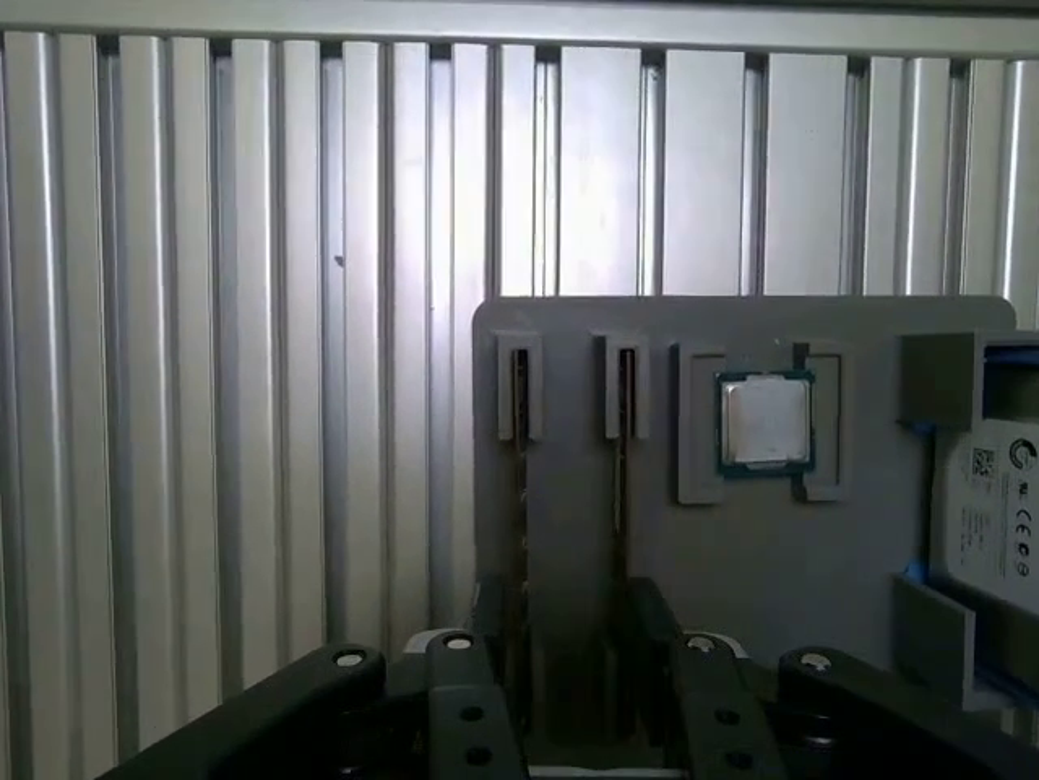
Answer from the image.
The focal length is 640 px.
1. Do you know how wide the square processor is?
3.5cm
2. Find the distance between the square processor and the camera.
22.6cm
